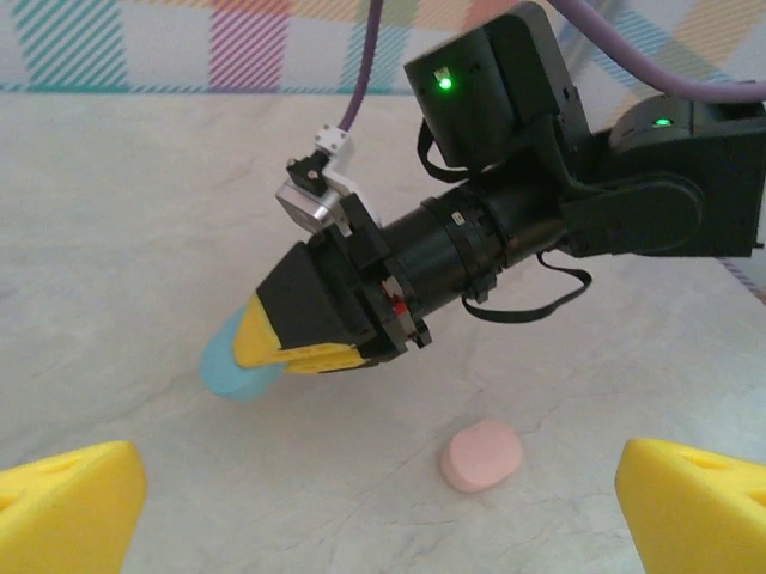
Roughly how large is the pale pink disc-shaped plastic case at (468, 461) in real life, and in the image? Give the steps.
True span ≈ 6.1 cm
Endpoints: (442, 475), (517, 437)
Apparent span = √((517 - 442)² + (475 - 437)²) = 84 px
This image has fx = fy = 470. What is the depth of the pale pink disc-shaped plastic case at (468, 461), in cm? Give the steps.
Depth = focal length × true span / apparent span = 470 × 6.1 / 84 = 34.1 cm
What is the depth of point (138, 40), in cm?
48.0
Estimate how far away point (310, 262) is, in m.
0.242
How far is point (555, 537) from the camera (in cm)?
32.6
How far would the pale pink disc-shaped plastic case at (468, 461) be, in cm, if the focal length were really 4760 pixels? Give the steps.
Depth = focal length × true span / apparent span = 4760 × 6.1 / 84 = 345.7 cm
